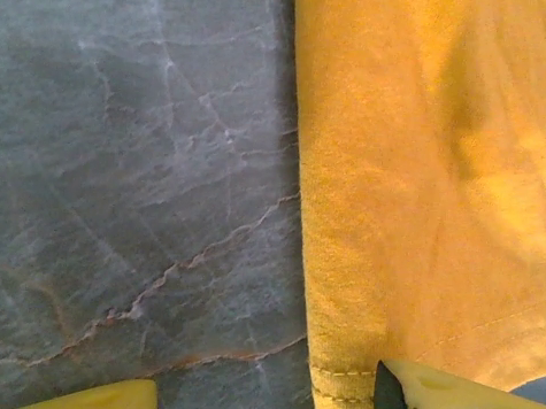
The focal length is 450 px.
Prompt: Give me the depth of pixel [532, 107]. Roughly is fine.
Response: 12 cm

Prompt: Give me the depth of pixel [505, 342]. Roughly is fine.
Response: 12 cm

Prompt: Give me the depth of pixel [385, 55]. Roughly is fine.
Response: 9 cm

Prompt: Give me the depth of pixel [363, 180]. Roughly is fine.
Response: 10 cm

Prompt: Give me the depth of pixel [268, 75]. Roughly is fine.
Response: 9 cm

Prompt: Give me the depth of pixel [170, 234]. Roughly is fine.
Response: 9 cm

